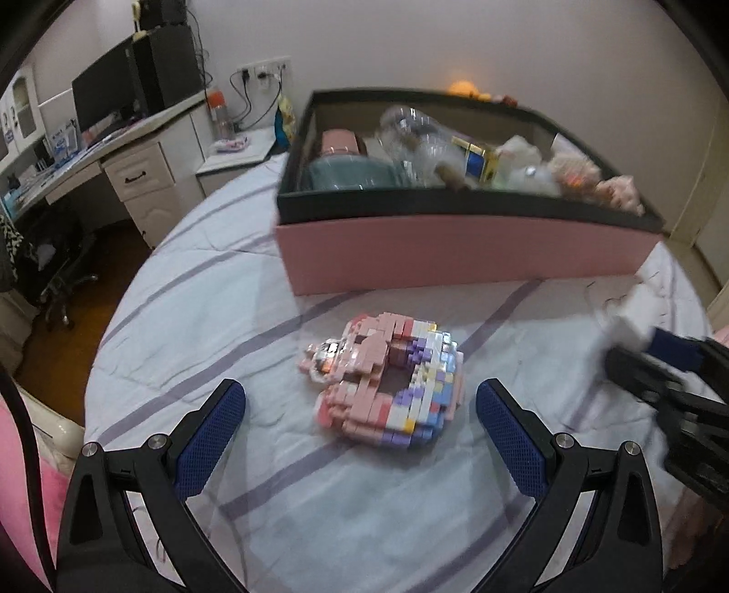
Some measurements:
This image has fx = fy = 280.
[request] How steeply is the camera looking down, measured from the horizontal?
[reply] 52 deg
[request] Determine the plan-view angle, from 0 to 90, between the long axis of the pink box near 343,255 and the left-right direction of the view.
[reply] 6 deg
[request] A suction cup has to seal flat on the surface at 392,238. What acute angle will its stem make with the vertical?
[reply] 89 deg
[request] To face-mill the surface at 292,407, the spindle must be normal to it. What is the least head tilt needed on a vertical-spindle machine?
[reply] 0 deg
